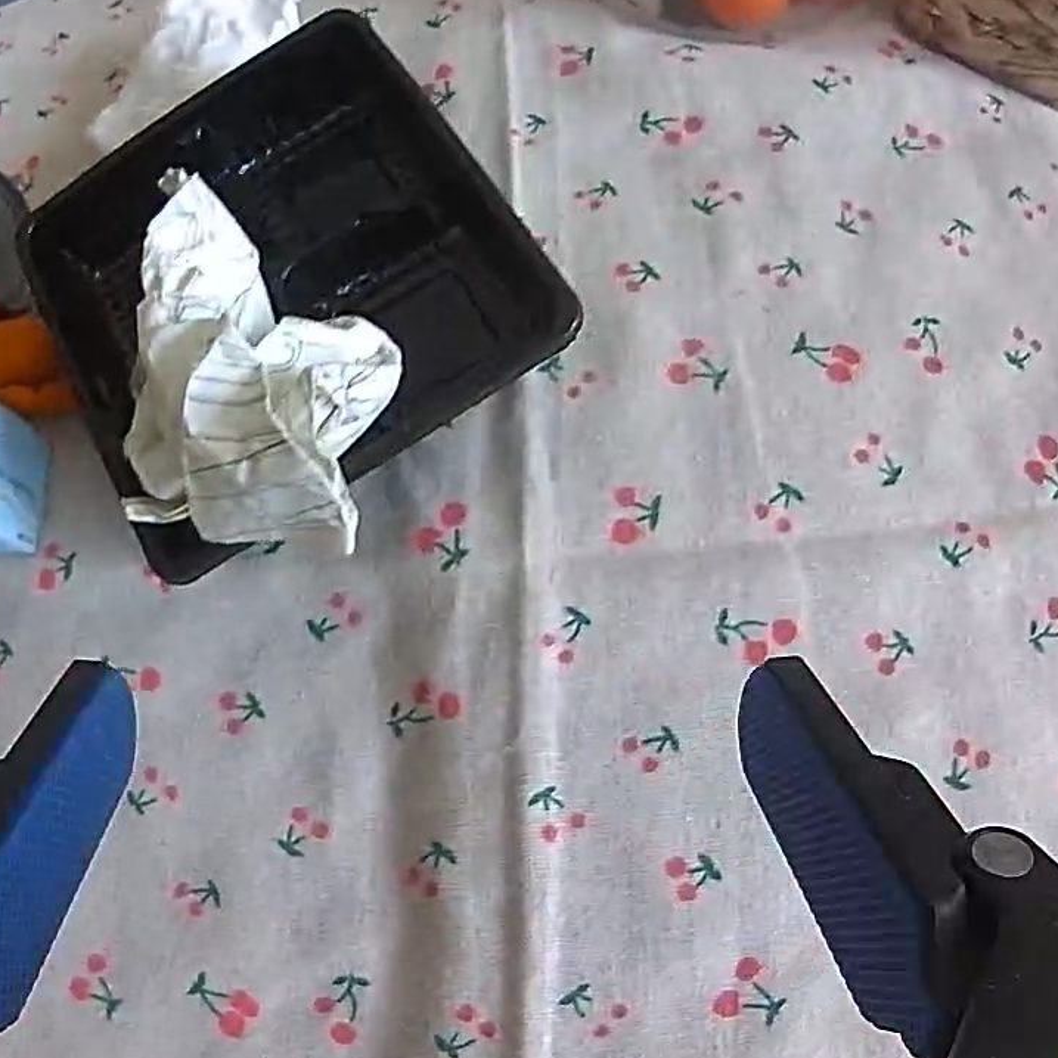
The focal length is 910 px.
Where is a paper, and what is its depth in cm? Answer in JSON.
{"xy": [250, 413], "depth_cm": 16.0}
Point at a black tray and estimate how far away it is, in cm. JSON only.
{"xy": [323, 148], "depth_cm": 23.9}
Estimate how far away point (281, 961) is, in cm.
18.3
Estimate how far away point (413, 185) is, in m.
0.227
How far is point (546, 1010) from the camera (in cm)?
16.5
